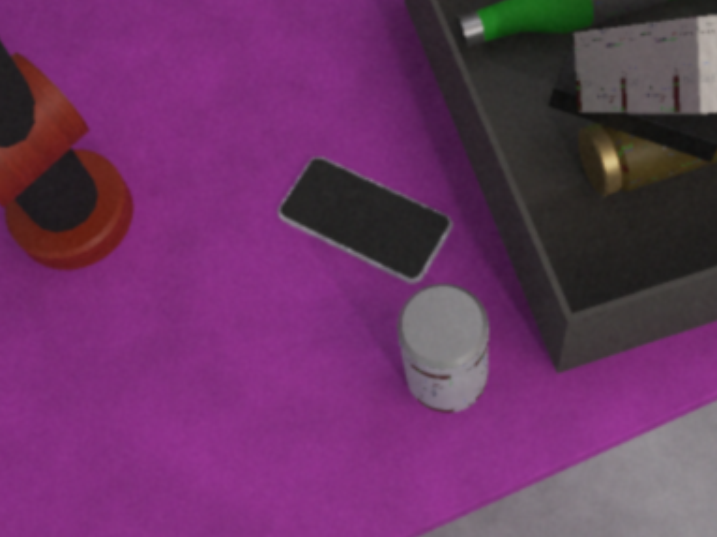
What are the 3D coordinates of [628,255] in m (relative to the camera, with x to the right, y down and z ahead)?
(0.229, -0.011, 0.910)

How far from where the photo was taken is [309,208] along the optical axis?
95.3 cm

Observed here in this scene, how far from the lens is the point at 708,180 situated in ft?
3.050

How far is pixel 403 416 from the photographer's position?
0.878m

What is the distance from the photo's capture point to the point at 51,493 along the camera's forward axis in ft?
2.896

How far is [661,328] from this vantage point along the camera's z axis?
33.59 inches

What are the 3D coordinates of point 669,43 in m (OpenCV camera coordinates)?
(0.206, -0.149, 0.709)

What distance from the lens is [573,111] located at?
878 mm

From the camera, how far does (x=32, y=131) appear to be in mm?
810

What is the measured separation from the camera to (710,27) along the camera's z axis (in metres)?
0.680

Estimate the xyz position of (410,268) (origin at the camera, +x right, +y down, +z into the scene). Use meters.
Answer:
(0.045, 0.000, 0.920)

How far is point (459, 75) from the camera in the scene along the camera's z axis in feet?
2.870
